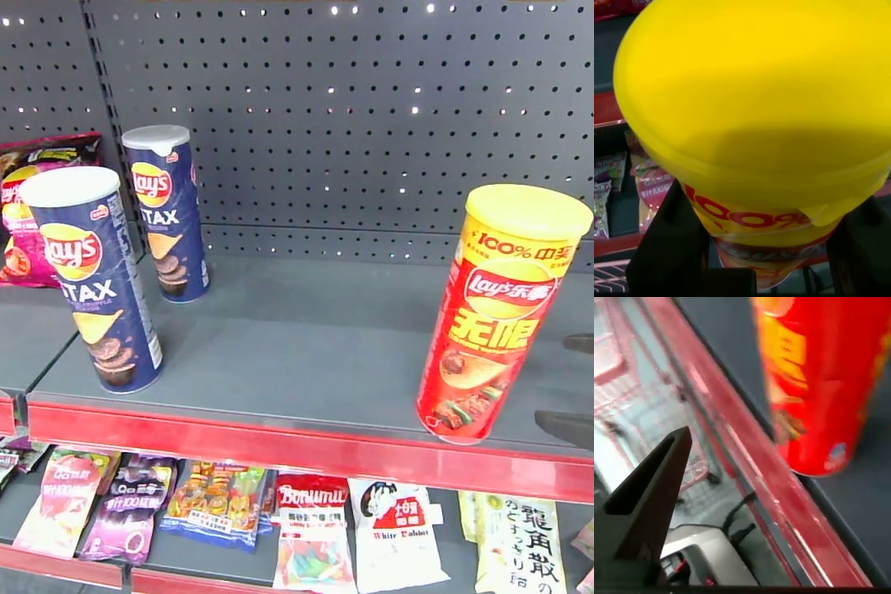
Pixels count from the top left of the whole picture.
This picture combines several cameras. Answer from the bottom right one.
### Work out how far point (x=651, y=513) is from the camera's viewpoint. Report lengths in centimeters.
Depth: 9.1 centimeters.

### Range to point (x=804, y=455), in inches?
It's 7.6 inches away.

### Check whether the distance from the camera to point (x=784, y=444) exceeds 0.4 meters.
No

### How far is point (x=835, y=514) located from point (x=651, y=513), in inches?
approx 5.9 inches

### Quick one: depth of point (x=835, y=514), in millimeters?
Depth: 198 millimeters.

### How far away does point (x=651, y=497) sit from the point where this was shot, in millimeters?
I'd estimate 91 millimeters.

